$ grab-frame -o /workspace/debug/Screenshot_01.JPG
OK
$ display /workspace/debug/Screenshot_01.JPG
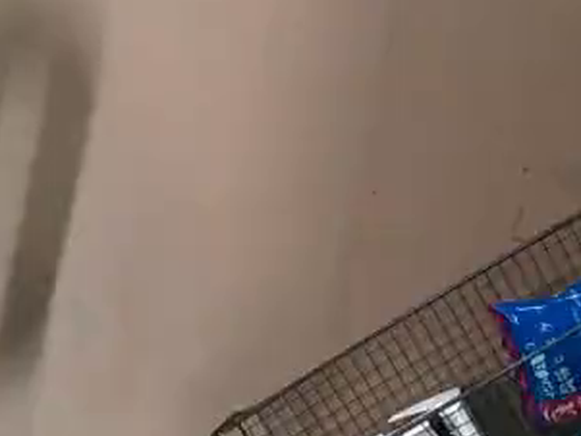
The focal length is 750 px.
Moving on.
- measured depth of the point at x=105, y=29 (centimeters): 65.7
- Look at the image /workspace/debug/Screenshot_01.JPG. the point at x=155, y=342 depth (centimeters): 63.6
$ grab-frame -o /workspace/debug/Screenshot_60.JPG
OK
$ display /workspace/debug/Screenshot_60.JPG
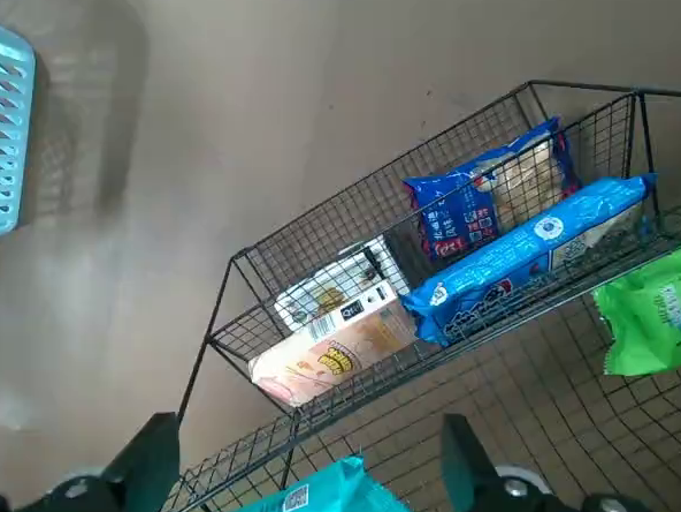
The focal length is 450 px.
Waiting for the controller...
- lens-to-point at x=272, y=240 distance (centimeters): 59.3
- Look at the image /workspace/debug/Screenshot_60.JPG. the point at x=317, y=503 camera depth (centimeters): 23.6
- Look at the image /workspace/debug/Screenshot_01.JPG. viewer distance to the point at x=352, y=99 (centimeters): 61.5
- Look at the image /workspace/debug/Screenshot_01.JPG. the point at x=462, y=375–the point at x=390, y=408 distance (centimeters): 6.4
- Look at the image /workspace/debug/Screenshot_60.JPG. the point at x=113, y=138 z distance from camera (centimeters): 58.1
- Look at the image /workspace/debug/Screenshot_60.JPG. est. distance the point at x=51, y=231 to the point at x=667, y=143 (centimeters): 80.8
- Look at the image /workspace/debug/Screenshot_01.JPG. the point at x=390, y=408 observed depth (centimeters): 59.2
